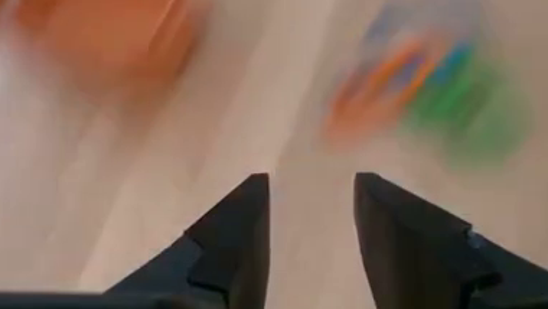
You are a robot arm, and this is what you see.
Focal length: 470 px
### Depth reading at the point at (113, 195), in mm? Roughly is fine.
306 millimetres.

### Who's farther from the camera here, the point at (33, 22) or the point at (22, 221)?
The point at (33, 22).

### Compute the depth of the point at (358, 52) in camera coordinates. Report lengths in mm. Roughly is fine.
317 millimetres.

